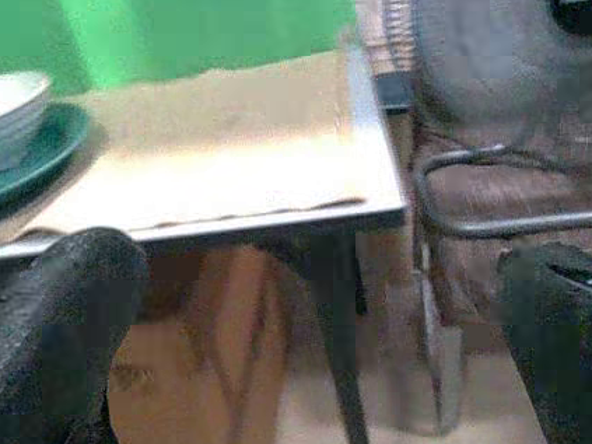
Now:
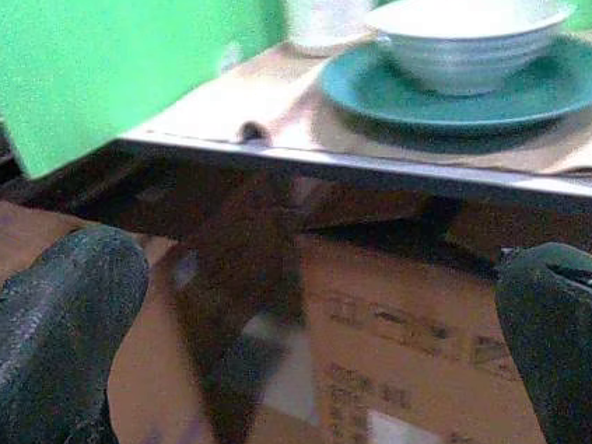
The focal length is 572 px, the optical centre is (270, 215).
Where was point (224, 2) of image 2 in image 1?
out of view
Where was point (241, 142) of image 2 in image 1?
out of view
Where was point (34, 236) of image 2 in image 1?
out of view
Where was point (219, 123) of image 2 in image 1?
out of view
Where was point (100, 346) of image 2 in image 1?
on the gripper
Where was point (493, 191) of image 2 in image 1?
out of view
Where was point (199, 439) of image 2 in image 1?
out of view
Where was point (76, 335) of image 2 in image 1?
on the gripper
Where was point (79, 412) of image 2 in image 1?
on the gripper
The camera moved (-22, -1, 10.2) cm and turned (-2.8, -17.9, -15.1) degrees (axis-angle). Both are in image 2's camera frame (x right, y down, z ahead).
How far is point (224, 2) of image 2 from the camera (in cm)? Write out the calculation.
In image 1: out of view, so can't triangulate
Depth by eye ≈ 57.7 cm
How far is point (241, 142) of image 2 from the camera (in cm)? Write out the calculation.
In image 1: out of view, so can't triangulate
Depth by eye ≈ 45.4 cm
